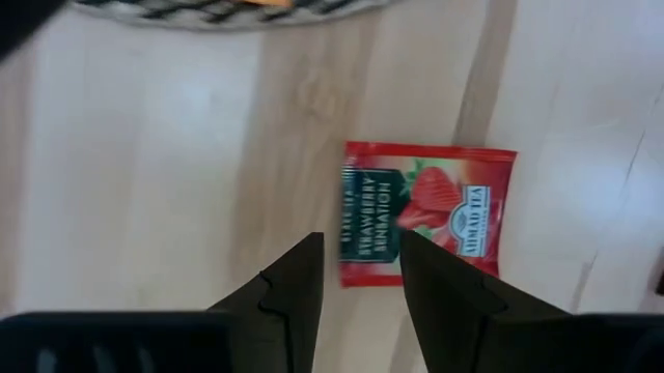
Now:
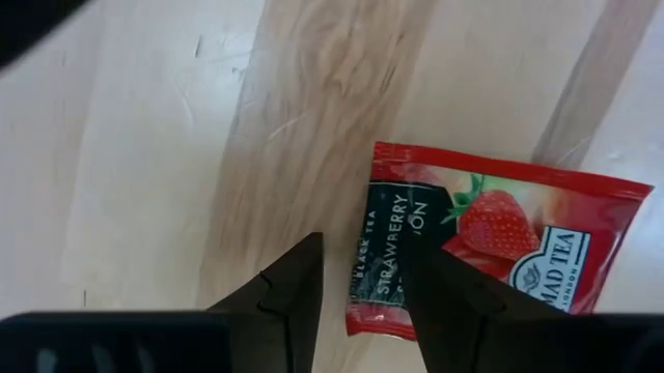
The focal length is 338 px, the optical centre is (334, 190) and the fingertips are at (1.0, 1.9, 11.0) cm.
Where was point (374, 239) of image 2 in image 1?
[355, 214]
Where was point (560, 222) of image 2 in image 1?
[472, 181]
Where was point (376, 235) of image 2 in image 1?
[355, 211]
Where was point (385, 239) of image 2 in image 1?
[360, 212]
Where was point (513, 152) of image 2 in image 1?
[438, 138]
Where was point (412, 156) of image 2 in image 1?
[372, 151]
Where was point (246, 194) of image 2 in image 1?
[257, 198]
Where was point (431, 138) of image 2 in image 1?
[382, 136]
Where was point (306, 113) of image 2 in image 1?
[294, 134]
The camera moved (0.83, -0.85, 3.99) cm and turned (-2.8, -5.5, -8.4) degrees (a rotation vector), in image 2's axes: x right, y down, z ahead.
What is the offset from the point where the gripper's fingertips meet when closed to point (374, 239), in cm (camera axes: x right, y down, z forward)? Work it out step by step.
Same point in image 1: (355, 214)
Lens distortion: small
Without the rotation = (355, 214) rotated by (2.8, 5.5, 8.4) degrees = (385, 203)
Shift in y = 203 − 239 = -36 px
Pixels from centre = 203 − 190 = 13 px
Depth = (focal length × move down − pixels from centre × move ahead) ÷ shift = (338 × (-0.85) − 13 × 3.99) ÷ (-36) = (-287.3 − 51.87) ÷ (-36) = -339.17 ÷ (-36) = 9.4 cm
Right of the camera = (x − centre x) × depth ÷ focal length = (374 − 334) × 9.4 ÷ 338 = 1.1 cm
Down from the camera = (y − centre y) × depth ÷ focal length = (239 − 190) × 9.4 ÷ 338 = 1.4 cm
From the fingertips = (right, down, depth) − fingertips = (1.1, 1.4, 9.4) − (1.0, 1.9, 11.0) = (0.1, -0.5, -1.6) cm
Between the fingers? maybe
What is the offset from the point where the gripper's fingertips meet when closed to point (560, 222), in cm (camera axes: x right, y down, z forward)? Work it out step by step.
Same point in image 1: (472, 181)
Lens distortion: small
Without the rotation = (472, 181) rotated by (2.8, 5.5, 8.4) degrees = (513, 187)
Shift in x = 513 − 560 = -47 px
Pixels from centre = 513 − 334 = 179 px
Depth = (focal length × move right − pixels from centre × move ahead) ÷ shift = (338 × 0.83 − 179 × 3.99) ÷ (-47) = (280.54 − 714.21) ÷ (-47) = -433.67 ÷ (-47) = 9.2 cm
Right of the camera = (x − centre x) × depth ÷ focal length = (560 − 334) × 9.2 ÷ 338 = 6.2 cm
Down from the camera = (y − centre y) × depth ÷ focal length = (222 − 190) × 9.2 ÷ 338 = 0.9 cm
From the fingertips = (right, down, depth) − fingertips = (6.2, 0.9, 9.2) − (1.0, 1.9, 11.0) = (5.2, -1.0, -1.8) cm
Between the fingers? no
